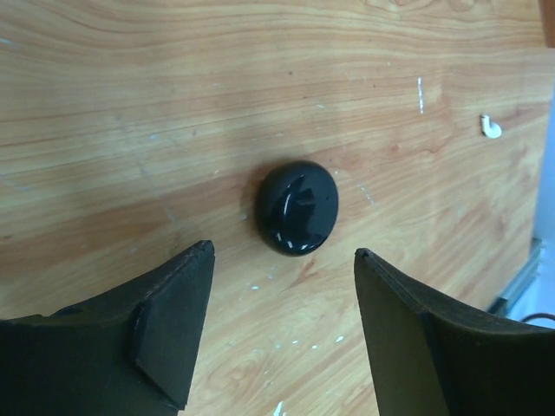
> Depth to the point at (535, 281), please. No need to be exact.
632mm or so.
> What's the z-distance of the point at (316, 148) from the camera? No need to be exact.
Roughly 189mm from the viewpoint.
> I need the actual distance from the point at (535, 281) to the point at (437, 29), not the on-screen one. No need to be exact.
Just about 592mm.
